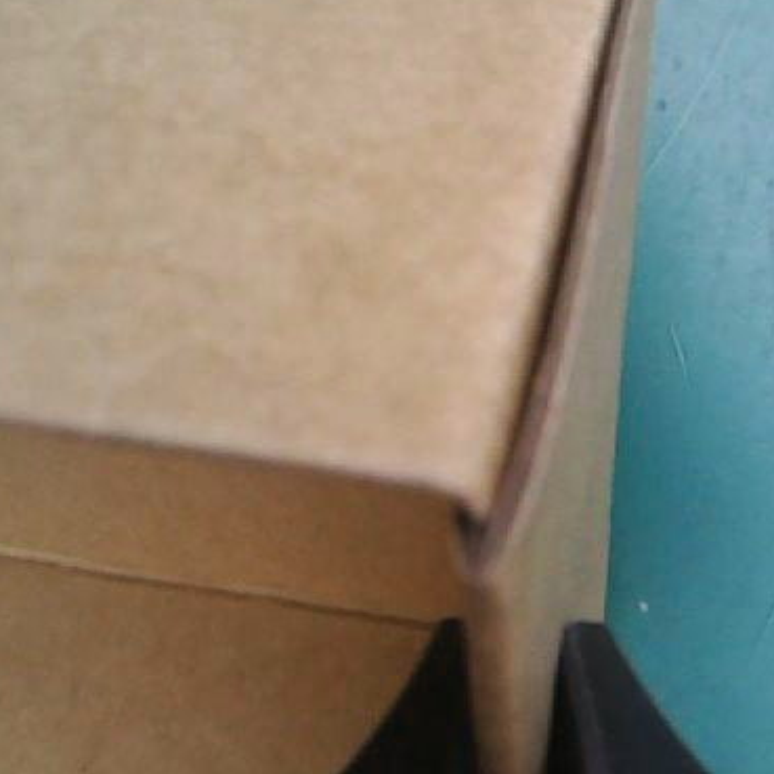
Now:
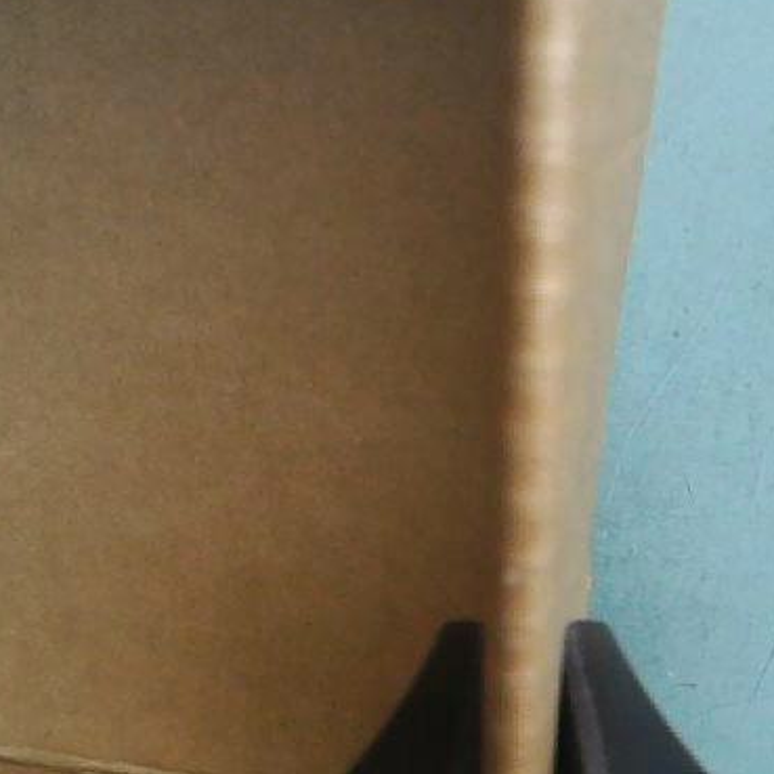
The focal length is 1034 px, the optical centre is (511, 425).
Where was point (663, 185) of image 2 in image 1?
out of view
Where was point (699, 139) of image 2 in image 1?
out of view
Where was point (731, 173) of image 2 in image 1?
out of view
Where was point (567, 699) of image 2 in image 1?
on the gripper
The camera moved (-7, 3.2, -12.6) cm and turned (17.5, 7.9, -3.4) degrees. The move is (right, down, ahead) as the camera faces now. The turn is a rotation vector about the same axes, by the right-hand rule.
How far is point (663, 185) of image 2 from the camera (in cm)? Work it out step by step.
Match in image 1: out of view, so can't triangulate
Estimated depth ≈ 38.5 cm
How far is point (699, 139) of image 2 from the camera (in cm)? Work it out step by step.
Match in image 1: out of view, so can't triangulate
Estimated depth ≈ 38.8 cm
